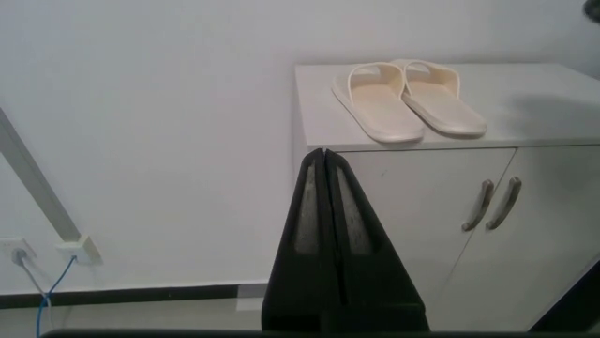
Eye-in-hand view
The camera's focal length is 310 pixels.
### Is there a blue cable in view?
Yes, at the lower left.

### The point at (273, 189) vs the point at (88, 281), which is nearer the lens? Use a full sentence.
In the depth comparison of the point at (273, 189) and the point at (88, 281), the closer one is the point at (273, 189).

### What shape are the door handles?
Curved, like shallow arcs

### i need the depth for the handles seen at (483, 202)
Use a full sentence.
Measured from the camera, the handles seen at (483, 202) is 35.4cm away.

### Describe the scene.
A pair of cream slippers sits on top of a white cabinet against a pale wall. Dark gripper fingers reach in from the bottom of the view, and cables run from wall sockets at the lower left.

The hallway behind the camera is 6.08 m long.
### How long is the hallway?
6.08 m

